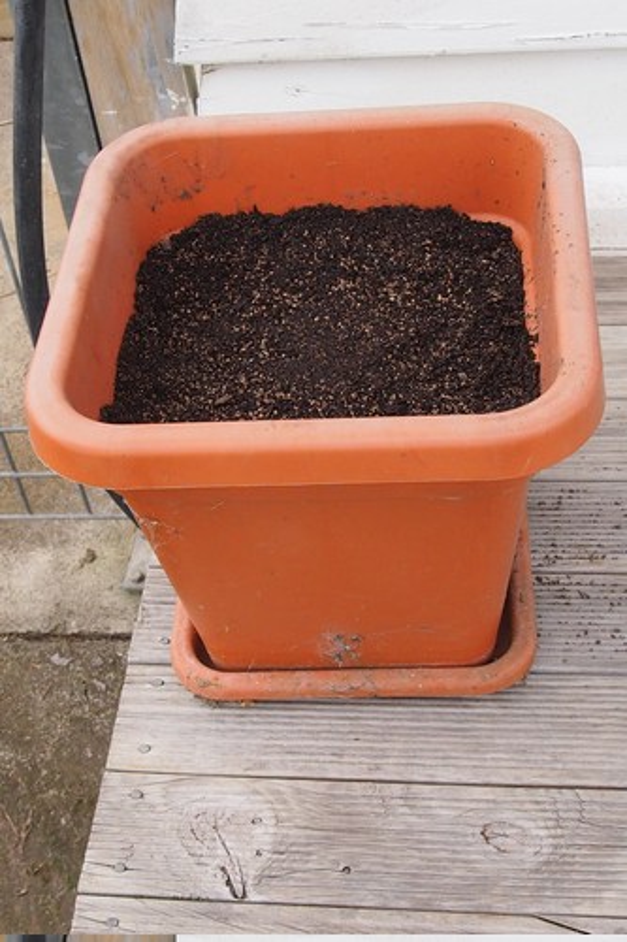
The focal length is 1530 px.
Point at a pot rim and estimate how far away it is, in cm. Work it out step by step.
Position in the image: (326, 438)
Edges: (27, 392), (592, 319)
Span in the image = sqrt((592 - 27)^2 + (392 - 319)^2) = 570 px
Physical span ≈ 37.8 cm
Depth = focal length * physical span / span in the image = 1530 * 37.8 / 570 = 101.5 cm
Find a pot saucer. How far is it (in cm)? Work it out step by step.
Position in the image: (371, 679)
Edges: (183, 682), (533, 641)
Span in the image = sqrt((533 - 183)^2 + (682 - 641)^2) = 352 px
Physical span ≈ 28.1 cm
Depth = focal length * physical span / span in the image = 1530 * 28.1 / 352 = 122.1 cm
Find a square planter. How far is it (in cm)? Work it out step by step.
Position in the image: (326, 485)
Edges: (315, 665), (337, 117)
Span in the image = sqrt((337 - 315)^2 + (665 - 117)^2) = 548 px
Physical span ≈ 40.4 cm
Depth = focal length * physical span / span in the image = 1530 * 40.4 / 548 = 112.8 cm
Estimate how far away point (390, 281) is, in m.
1.226
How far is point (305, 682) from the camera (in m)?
1.221
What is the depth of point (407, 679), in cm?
121.5
